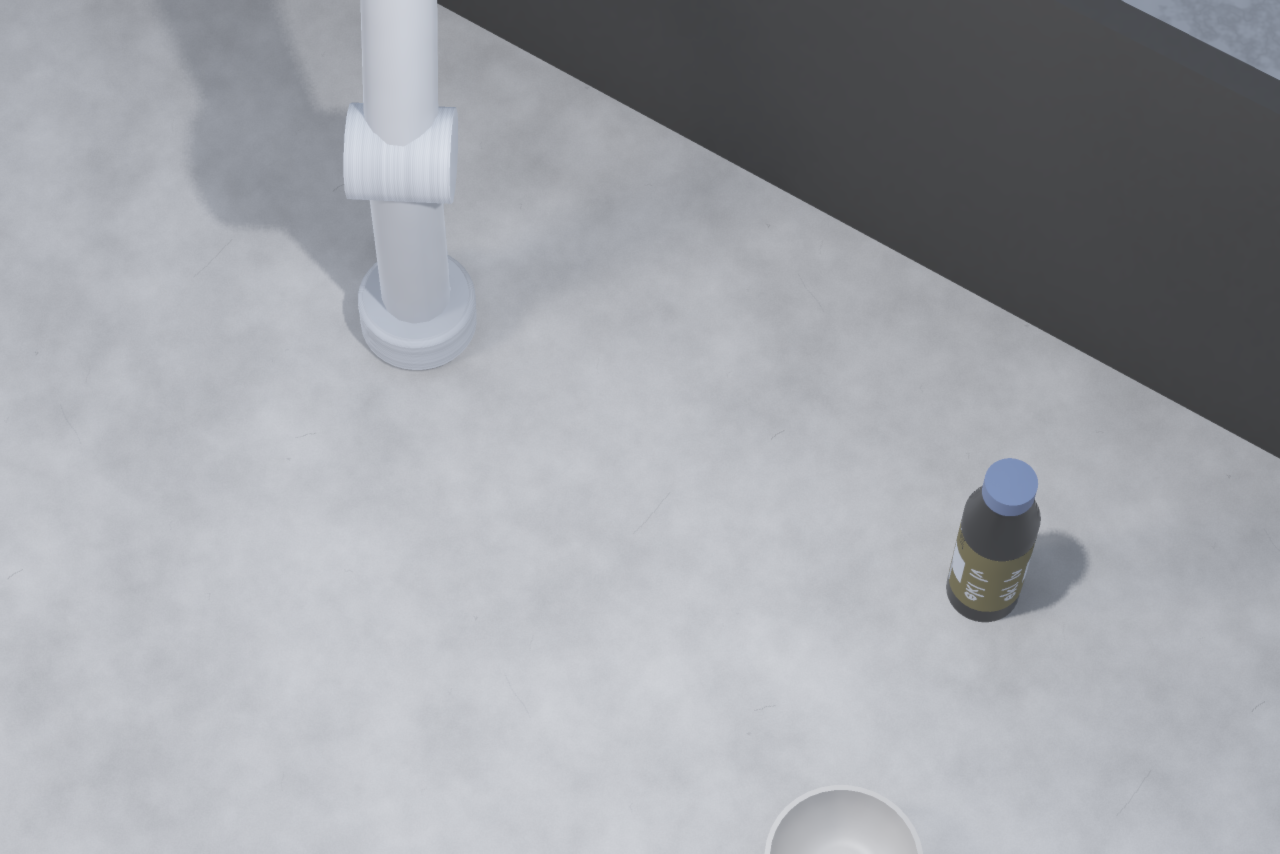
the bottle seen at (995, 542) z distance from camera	166 cm.
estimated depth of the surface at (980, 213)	178 cm.
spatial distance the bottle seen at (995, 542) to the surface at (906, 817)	16 cm.
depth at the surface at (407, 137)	164 cm.
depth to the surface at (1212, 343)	174 cm.
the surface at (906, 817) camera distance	165 cm.
